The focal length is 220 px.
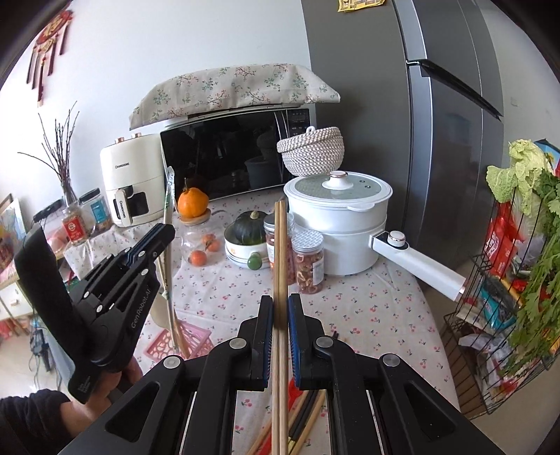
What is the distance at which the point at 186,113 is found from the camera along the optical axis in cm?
43.3

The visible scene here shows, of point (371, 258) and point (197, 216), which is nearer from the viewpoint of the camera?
point (371, 258)

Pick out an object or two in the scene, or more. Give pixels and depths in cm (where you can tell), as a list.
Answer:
- pink basket (196, 338)
- air fryer (131, 184): 53.3 cm
- microwave (235, 158): 57.5 cm
- wooden spoon (159, 308): 24.8 cm
- green squash (250, 231): 48.7 cm
- white pot (341, 221): 37.0 cm

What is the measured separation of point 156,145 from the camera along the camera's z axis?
0.56 m

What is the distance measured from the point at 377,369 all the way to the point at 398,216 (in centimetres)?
62.5

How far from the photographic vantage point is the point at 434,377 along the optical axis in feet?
0.74

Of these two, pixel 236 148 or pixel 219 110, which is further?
pixel 236 148

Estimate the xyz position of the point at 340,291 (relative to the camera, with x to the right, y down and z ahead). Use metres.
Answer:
(0.120, 0.092, 0.424)

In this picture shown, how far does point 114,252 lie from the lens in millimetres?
576

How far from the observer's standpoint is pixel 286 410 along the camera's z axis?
0.10 metres

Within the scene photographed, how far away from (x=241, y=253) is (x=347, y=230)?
0.763 feet

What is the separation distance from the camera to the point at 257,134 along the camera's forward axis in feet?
1.84

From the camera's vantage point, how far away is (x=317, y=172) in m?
0.48

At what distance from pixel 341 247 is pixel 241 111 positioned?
0.45 metres

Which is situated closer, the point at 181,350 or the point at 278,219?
the point at 278,219

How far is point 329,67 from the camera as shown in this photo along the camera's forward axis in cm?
61.0

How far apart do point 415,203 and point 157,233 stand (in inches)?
23.53

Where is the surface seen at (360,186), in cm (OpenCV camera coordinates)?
(16.7, -12.8, 42.5)
